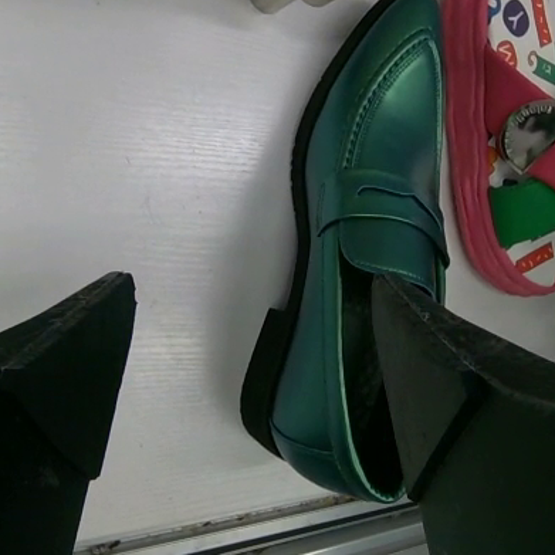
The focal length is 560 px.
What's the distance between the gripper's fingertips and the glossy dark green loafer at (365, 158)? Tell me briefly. About 0.173 meters straight-line.
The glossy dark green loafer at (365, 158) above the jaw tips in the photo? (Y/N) Y.
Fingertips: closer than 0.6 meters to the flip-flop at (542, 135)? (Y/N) Y
